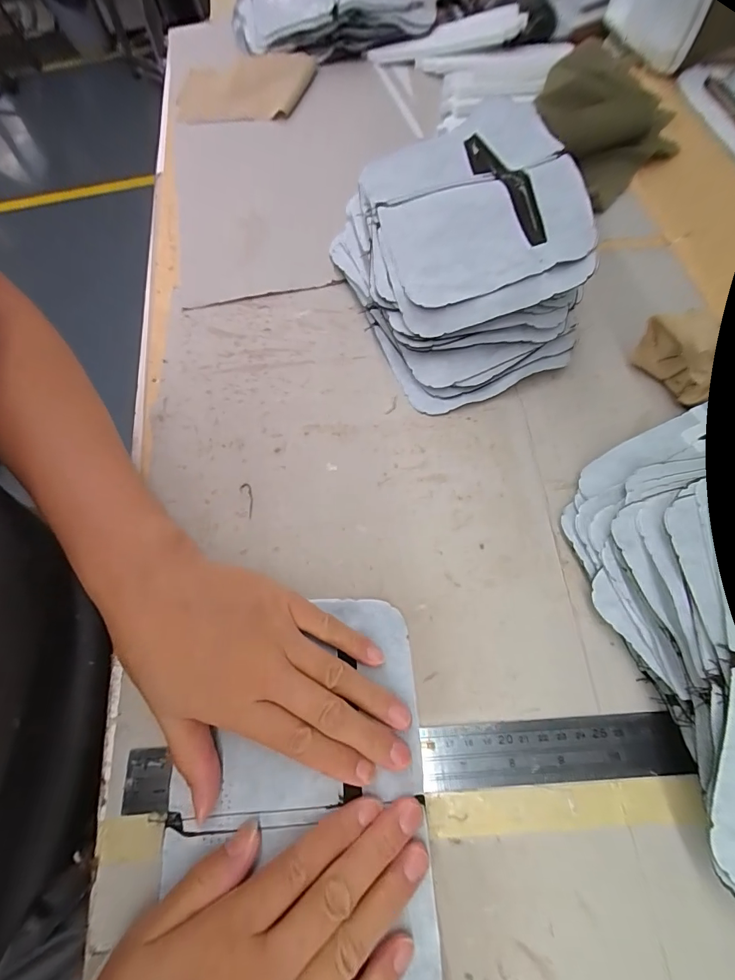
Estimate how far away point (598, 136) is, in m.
0.38
